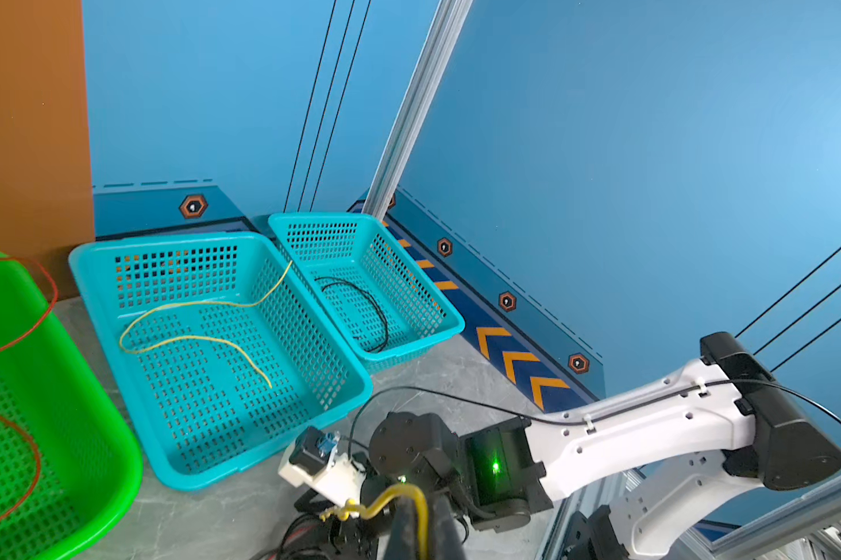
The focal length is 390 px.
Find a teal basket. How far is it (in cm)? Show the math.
Position in the image: (213, 422)
Edge pixels: (115, 378), (310, 294)
Size in pixels = √((310 - 115)² + (378 - 294)²) = 212 px
Physical size ≈ 25.9 cm
Depth = focal length · physical size / size in pixels = 390 · 25.9 / 212 = 47.6 cm
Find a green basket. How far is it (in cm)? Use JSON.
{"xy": [37, 383], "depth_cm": 42.8}
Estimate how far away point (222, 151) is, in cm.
61.6
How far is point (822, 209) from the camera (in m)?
0.554
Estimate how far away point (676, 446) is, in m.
0.346
